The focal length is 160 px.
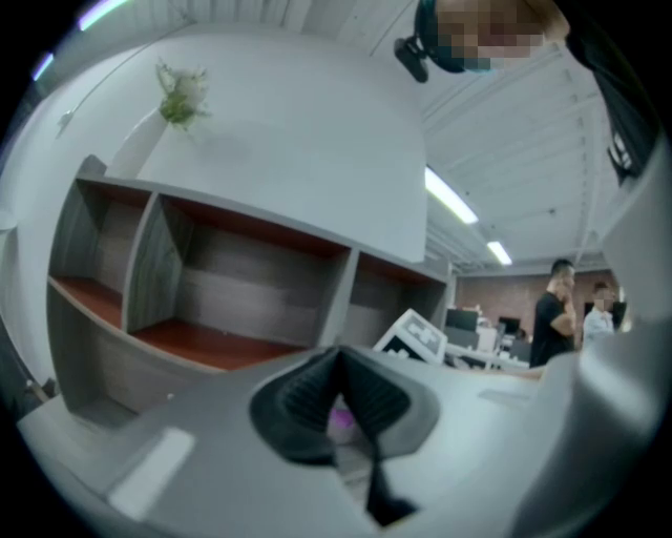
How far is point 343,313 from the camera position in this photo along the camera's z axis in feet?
0.73

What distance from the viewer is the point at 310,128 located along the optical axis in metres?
0.37

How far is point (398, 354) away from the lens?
0.15 meters

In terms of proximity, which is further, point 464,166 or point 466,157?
point 464,166

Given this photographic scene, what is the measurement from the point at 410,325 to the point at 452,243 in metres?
3.70

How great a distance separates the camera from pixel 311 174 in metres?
0.36

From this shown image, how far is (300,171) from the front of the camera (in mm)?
351

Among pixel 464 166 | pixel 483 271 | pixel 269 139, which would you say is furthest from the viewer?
pixel 483 271

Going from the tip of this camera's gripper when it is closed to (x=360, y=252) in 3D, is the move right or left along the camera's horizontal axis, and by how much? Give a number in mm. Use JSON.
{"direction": "right", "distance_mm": 29}

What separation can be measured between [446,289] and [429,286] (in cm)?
4.5

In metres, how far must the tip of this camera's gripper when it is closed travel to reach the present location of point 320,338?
0.17

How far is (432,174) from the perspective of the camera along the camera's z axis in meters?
1.24

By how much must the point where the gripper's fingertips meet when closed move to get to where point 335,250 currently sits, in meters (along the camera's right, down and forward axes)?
(-0.011, -0.084, 0.155)

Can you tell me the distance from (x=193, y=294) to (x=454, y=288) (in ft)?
18.70

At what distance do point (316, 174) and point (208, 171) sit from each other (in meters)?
0.26

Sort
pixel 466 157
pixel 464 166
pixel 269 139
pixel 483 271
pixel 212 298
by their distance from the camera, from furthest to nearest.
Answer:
1. pixel 483 271
2. pixel 464 166
3. pixel 466 157
4. pixel 269 139
5. pixel 212 298

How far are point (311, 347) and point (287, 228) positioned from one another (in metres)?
0.23

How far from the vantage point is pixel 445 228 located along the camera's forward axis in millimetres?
2709

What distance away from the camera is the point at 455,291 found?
4.24 m

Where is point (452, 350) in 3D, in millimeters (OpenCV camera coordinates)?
(1466, 1046, 1627)

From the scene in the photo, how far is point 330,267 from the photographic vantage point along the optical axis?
0.31 metres

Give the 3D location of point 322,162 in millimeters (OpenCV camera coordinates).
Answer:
(-39, -285, 375)

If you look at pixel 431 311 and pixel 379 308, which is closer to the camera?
pixel 431 311

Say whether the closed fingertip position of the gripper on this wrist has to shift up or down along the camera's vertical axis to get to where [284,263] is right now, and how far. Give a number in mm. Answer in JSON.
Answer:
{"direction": "up", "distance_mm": 65}

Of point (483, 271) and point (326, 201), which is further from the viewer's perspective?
point (483, 271)

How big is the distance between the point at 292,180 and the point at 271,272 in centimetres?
22.5

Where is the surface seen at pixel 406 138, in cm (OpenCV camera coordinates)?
(30.0, -56.5, 53.4)
